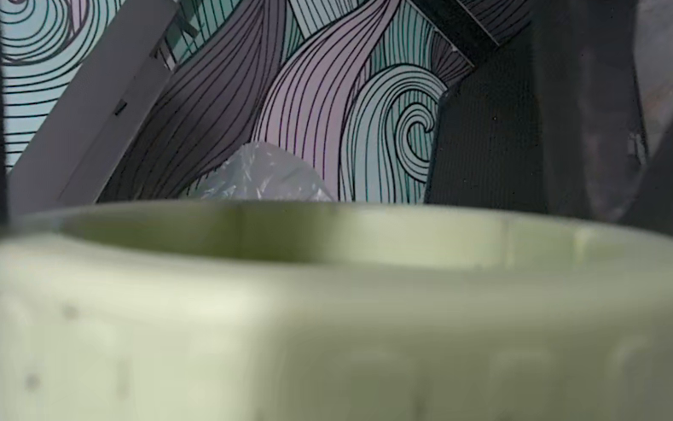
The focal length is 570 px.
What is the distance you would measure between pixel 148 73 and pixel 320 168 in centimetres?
28.1

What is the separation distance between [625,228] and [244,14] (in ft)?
2.18

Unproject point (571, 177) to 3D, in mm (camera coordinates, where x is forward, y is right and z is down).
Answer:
(88, 35, -4)

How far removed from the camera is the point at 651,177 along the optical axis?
0.08m

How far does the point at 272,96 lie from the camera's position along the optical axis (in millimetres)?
695

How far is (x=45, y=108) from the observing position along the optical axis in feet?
1.86

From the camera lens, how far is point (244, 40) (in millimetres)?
688

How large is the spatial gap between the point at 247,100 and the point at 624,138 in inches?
24.41

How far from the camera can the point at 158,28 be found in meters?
0.48

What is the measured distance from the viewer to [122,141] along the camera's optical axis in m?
0.45

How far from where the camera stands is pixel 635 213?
8.0 centimetres

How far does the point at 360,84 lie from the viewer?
2.491 ft

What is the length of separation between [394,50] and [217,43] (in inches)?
9.67

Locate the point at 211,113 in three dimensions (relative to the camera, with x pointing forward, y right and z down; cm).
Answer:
(65.5, -14.2, -9.9)

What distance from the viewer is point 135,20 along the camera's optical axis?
46.8 centimetres

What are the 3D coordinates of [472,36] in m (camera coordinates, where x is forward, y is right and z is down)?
(0.832, 0.186, -0.220)
